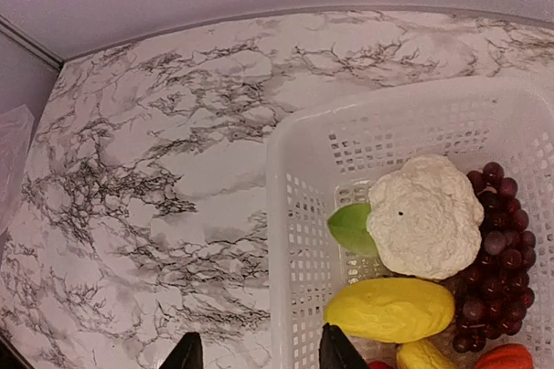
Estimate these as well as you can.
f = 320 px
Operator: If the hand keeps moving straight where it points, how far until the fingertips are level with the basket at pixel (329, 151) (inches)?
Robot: Along the tool axis, the basket sits beyond the tool tip by 8.4 inches.
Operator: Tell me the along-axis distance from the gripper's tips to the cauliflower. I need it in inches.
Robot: The gripper's remaining advance to be level with the cauliflower is 5.0 inches.
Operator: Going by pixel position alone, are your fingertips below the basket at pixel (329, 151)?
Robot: Yes.
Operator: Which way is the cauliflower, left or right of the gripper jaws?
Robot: Compared with the jaws, the cauliflower is off to the right.
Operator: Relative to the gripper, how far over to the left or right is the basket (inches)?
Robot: The TCP must translate sideways to align with the basket, by 2.8 inches right.
